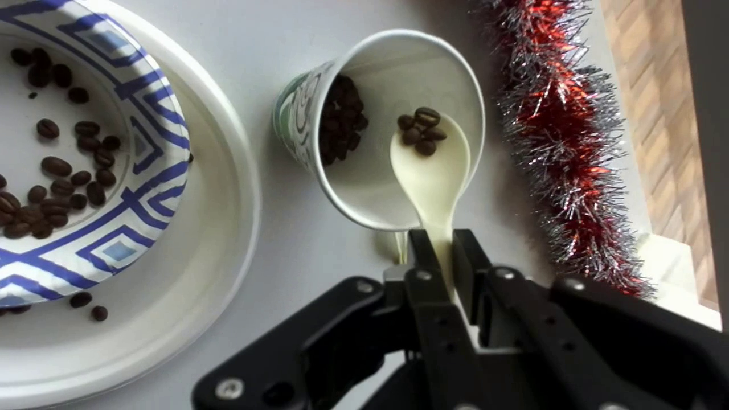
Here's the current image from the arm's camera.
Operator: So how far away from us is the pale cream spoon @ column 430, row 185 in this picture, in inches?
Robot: It's 7.2 in away.
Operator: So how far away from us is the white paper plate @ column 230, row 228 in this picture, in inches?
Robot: It's 10.4 in away.
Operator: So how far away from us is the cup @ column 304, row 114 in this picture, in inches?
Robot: It's 7.3 in away.
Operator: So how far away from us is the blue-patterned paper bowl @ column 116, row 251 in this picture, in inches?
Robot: It's 8.7 in away.
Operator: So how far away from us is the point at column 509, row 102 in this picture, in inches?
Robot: It's 13.4 in away.
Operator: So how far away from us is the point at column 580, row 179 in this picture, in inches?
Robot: It's 14.2 in away.
